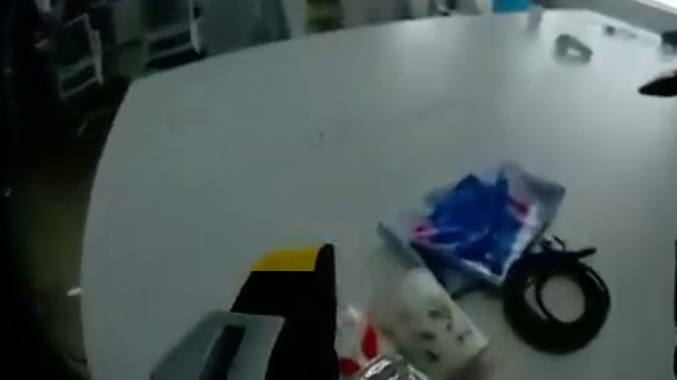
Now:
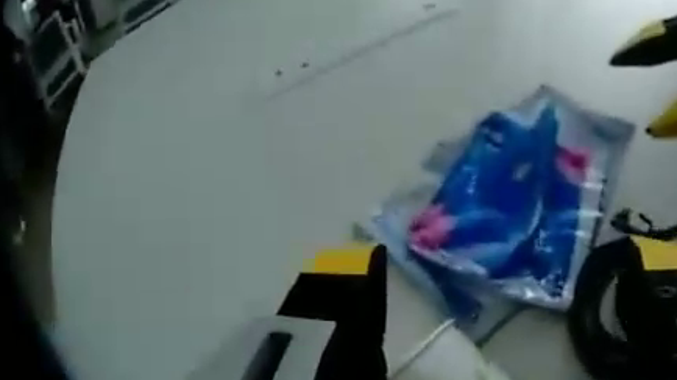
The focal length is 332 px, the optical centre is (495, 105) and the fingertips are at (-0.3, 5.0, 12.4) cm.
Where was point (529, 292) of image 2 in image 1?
[479, 268]
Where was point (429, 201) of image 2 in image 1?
[424, 217]
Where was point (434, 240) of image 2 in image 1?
[426, 237]
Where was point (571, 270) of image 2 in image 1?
[506, 264]
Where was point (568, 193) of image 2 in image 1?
[512, 224]
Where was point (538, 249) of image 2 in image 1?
[488, 251]
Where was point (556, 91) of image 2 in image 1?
[516, 164]
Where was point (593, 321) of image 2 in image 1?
[522, 299]
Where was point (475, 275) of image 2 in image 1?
[448, 253]
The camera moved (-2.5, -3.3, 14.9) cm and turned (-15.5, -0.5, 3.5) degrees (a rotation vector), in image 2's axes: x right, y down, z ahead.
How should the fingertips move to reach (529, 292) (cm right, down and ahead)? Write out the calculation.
In image 1: (479, 268)
Lens distortion: significant, but it mostly cancels in the depth
With the camera's turn undone = (479, 268) rotated by (15.5, 0.5, -3.5) degrees = (490, 168)
Disparity in y = 168 - 292 = -124 px
Pixels from centre = 168 - 105 = 63 px
Depth = (focal length * move down - pixels from centre * move ahead) / disparity = (332 * (-3.3) - 63 * 14.9) / (-124) = (-1095.6 - 938.7) / (-124) = -2034.3 / (-124) = 16.4 cm
Right of the camera: about 1.9 cm
Down from the camera: about 10.4 cm
From the fingertips = (right, down, depth) - fingertips = (1.9, 10.4, 16.4) - (-0.3, 5.0, 12.4) = (2.2, 5.4, 4.0) cm
Between the fingers? no
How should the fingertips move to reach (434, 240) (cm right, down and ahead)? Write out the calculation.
In image 1: (426, 237)
Lens distortion: small
With the camera's turn undone = (426, 237) rotated by (15.5, 0.5, -3.5) degrees = (439, 144)
Disparity in y = 144 - 240 = -96 px
Pixels from centre = 144 - 105 = 39 px
Depth = (focal length * move down - pixels from centre * move ahead) / disparity = (332 * (-3.3) - 39 * 14.9) / (-96) = (-1095.6 - 581.1) / (-96) = -1676.7 / (-96) = 17.5 cm
Right of the camera: about -3.5 cm
Down from the camera: about 7.7 cm
From the fingertips = (right, down, depth) - fingertips = (-3.5, 7.7, 17.5) - (-0.3, 5.0, 12.4) = (-3.2, 2.7, 5.1) cm
Between the fingers? no
